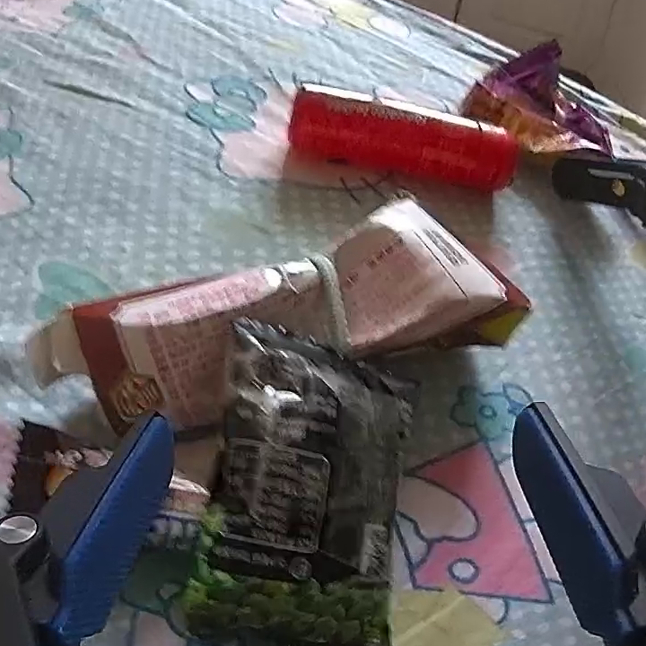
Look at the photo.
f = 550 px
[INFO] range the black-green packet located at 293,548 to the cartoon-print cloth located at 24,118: 21 cm.
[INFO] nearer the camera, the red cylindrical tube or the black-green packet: The black-green packet.
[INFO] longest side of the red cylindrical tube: 9 cm.
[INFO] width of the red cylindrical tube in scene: 3 cm.
